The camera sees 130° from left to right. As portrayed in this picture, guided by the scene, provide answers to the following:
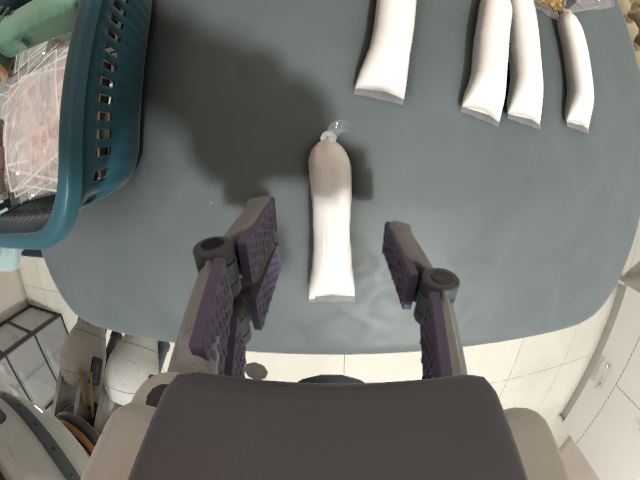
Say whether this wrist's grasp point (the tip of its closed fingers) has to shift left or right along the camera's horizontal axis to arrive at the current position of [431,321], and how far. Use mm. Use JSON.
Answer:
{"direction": "right", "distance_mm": 30}

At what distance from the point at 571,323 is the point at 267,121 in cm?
35.8

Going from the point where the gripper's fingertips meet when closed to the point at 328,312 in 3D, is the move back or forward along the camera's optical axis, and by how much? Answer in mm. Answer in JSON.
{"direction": "forward", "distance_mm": 80}

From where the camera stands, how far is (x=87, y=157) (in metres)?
0.112

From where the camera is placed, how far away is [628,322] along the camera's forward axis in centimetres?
76.3

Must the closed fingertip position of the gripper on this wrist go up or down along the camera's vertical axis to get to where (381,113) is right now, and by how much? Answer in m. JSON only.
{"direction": "up", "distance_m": 0.091}

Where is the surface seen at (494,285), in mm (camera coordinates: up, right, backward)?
(-38, 146, -203)

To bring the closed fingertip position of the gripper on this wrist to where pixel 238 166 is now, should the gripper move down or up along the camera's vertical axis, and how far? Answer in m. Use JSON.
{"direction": "up", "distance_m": 0.057}

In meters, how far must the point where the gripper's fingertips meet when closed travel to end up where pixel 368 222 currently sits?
0.070

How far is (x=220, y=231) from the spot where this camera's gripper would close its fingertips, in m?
0.103

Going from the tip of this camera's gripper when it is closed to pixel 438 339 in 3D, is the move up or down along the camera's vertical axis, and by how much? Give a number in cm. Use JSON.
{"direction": "down", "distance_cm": 2.2}

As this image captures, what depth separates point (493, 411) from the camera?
17mm

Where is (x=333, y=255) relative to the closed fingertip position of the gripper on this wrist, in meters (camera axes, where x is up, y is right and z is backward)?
(-0.004, 0.003, -0.044)

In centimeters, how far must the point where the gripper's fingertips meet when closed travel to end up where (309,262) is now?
7.2

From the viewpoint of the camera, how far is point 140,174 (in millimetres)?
188

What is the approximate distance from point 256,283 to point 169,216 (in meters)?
0.124

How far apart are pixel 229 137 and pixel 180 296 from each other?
0.441ft

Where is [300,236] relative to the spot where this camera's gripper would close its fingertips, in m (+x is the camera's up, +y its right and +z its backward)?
(0.009, -0.019, -0.065)

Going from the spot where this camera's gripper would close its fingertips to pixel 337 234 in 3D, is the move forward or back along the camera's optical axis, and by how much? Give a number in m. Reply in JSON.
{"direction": "forward", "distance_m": 0.040}

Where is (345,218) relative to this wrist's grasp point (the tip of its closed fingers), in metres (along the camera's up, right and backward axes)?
(0.019, 0.010, -0.038)
